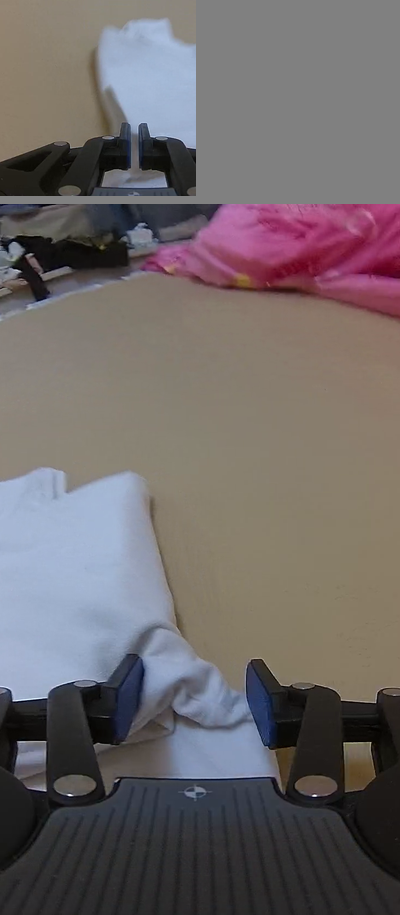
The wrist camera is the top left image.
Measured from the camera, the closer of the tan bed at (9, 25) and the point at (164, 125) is the point at (164, 125).
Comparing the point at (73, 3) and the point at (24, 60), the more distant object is the point at (73, 3).
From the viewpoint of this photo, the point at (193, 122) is 217mm away.
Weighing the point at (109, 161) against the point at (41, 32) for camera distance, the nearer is the point at (109, 161).
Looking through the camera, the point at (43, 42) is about 265mm away.
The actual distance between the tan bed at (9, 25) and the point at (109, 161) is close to 241mm.
